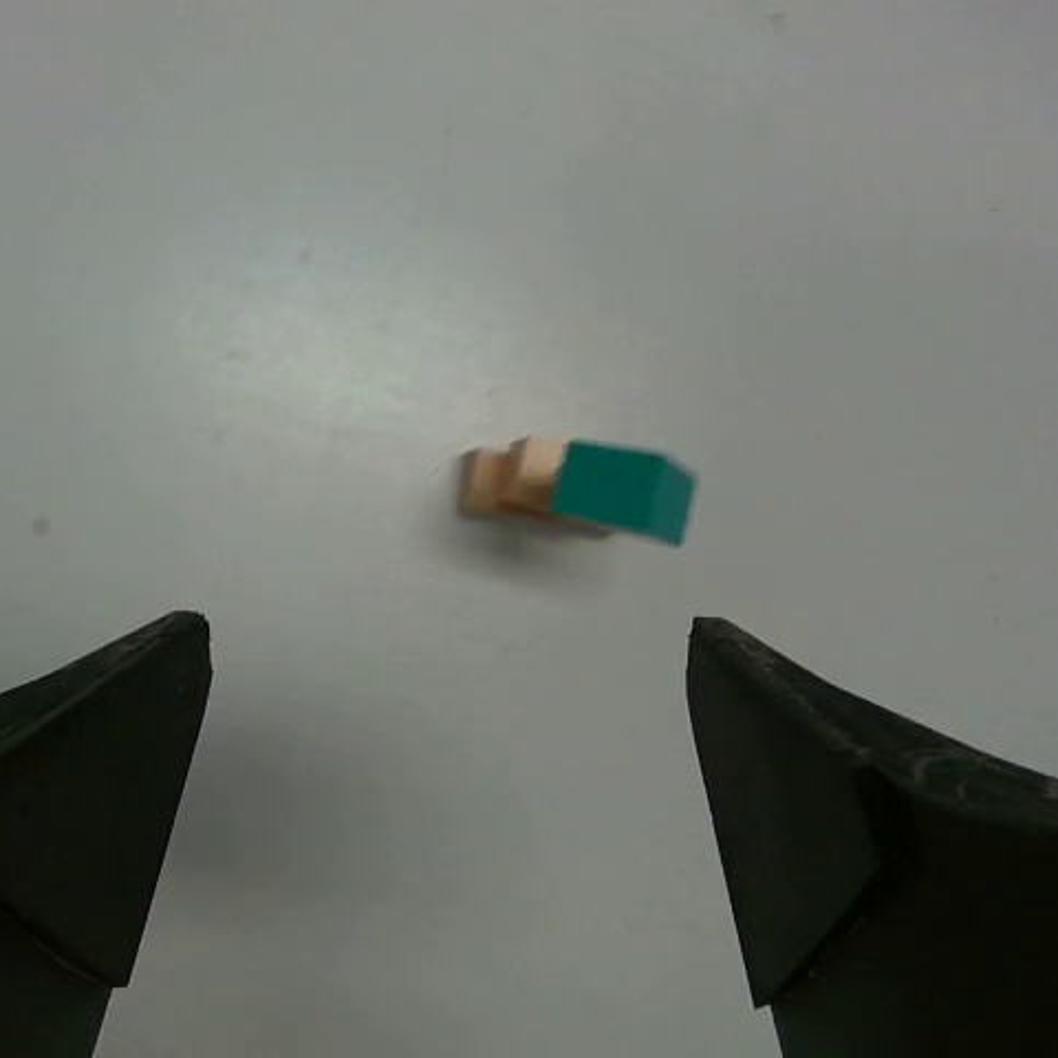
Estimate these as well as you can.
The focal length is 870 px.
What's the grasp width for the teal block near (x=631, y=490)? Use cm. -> Maybe 2.6 centimetres.
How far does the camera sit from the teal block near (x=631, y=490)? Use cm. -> I'd say 28.2 centimetres.
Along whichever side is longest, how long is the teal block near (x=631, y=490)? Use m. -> 0.045 metres.
